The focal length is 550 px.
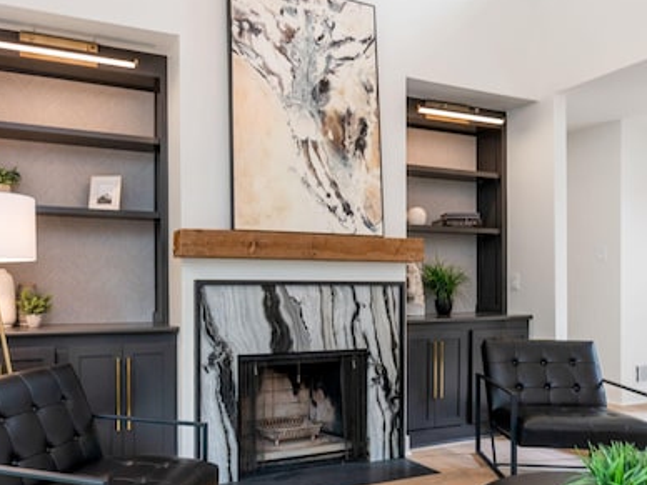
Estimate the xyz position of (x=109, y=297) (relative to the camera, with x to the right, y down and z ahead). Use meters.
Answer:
(-1.41, 0.36, 3.49)

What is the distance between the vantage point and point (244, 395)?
3339mm

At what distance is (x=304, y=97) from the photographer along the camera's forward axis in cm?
365

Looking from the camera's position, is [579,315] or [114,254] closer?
[114,254]

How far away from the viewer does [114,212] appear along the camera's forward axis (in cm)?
323

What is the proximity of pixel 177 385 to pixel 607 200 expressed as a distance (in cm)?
444

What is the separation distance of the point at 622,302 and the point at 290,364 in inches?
139

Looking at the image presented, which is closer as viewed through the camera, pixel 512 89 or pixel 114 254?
pixel 114 254

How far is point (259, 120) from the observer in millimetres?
3471

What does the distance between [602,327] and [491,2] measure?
3.17m

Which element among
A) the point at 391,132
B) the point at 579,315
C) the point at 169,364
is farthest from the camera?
the point at 579,315

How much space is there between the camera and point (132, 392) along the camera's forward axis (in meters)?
3.06

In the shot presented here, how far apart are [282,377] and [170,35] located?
230 centimetres

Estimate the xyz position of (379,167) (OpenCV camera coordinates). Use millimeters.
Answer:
(368, -512, 3892)

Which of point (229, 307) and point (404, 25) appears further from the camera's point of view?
point (404, 25)

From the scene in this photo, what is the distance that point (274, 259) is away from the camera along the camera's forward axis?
3446mm

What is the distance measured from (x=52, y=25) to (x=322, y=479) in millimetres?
3126

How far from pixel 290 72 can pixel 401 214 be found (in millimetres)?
1244

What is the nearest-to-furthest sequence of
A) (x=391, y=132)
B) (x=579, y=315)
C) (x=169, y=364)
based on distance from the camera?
(x=169, y=364) → (x=391, y=132) → (x=579, y=315)

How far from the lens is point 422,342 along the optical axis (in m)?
4.10

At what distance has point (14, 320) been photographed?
3.02 meters

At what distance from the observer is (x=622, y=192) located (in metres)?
5.51

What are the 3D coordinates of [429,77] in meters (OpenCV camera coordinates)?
(0.76, -1.21, 4.23)
